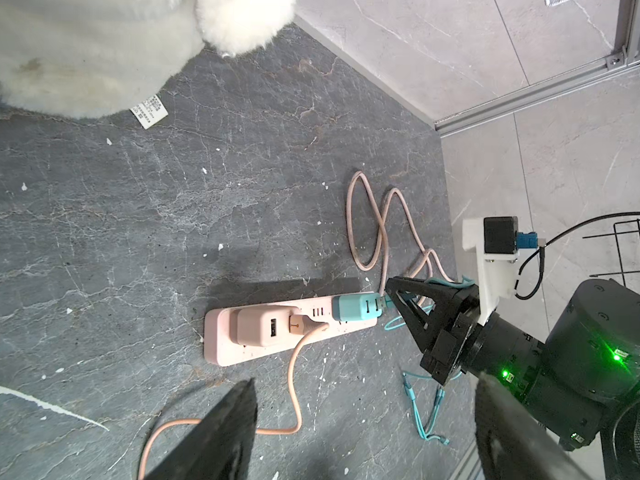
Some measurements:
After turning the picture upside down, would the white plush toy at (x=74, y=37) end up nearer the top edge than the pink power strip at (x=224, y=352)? no
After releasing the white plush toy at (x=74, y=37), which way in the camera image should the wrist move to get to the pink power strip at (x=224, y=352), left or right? right
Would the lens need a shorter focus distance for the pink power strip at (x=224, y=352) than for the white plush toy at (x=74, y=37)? no
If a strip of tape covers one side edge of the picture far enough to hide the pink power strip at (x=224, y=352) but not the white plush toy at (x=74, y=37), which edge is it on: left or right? right
